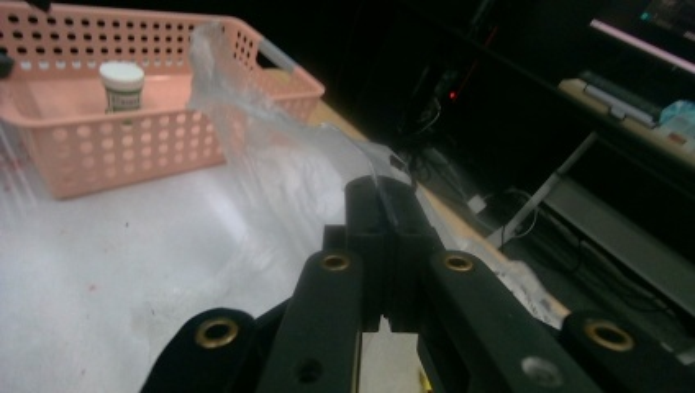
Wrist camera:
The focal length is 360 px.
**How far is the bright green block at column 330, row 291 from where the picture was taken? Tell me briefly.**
I can't spot any bright green block.

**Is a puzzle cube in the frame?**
no

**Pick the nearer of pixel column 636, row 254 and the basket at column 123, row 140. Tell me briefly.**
The basket at column 123, row 140.

